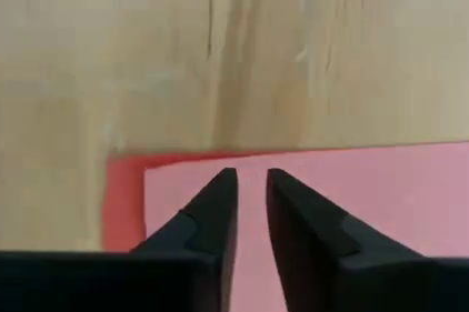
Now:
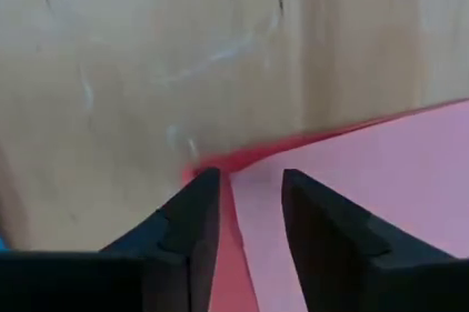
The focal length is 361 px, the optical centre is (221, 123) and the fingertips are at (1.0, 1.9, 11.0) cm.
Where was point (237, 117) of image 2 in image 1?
[161, 126]
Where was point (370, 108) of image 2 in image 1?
[265, 140]
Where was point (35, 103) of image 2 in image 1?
out of view
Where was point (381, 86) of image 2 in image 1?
[275, 126]
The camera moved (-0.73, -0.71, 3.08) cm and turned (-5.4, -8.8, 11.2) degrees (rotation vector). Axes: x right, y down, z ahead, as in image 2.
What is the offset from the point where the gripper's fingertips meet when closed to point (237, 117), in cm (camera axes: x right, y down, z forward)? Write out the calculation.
In image 1: (161, 126)
Lens distortion: small
With the camera's turn undone = (161, 126) rotated by (5.4, 8.8, -11.2) degrees = (215, 98)
Shift in x = 215 - 237 = -22 px
Pixels from centre = 215 - 221 = -6 px
Depth = (focal length * move right - pixels from centre * move ahead) / shift = (361 * (-0.73) - (-6) * 3.08) / (-22) = (-263.53 - (-18.48)) / (-22) = -245.05 / (-22) = 11.1 cm
Right of the camera = (x - centre x) * depth / focal length = (237 - 221) * 11.1 / 361 = 0.5 cm
Down from the camera = (y - centre y) * depth / focal length = (117 - 123) * 11.1 / 361 = -0.2 cm
Offset = (right, down, depth) - fingertips = (0.5, -0.2, 11.1) - (1.0, 1.9, 11.0) = (-0.5, -2.1, 0.1) cm
Would closing now pinch that exact spot? no
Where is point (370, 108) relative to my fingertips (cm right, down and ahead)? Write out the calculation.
In image 1: (265, 140)
Lens distortion: small
With the camera's turn undone = (265, 140) rotated by (5.4, 8.8, -11.2) degrees = (322, 91)
Shift in x = 322 - 370 = -48 px
Pixels from centre = 322 - 221 = 101 px
Depth = (focal length * move right - pixels from centre * move ahead) / shift = (361 * (-0.73) - 101 * 3.08) / (-48) = (-263.53 - 311.08) / (-48) = -574.61 / (-48) = 12.0 cm
Right of the camera = (x - centre x) * depth / focal length = (370 - 221) * 12.0 / 361 = 5.0 cm
Down from the camera = (y - centre y) * depth / focal length = (108 - 123) * 12.0 / 361 = -0.5 cm
Offset = (right, down, depth) - fingertips = (5.0, -0.5, 12.0) - (1.0, 1.9, 11.0) = (4.0, -2.4, 1.0) cm
Would closing now pinch that exact spot? no
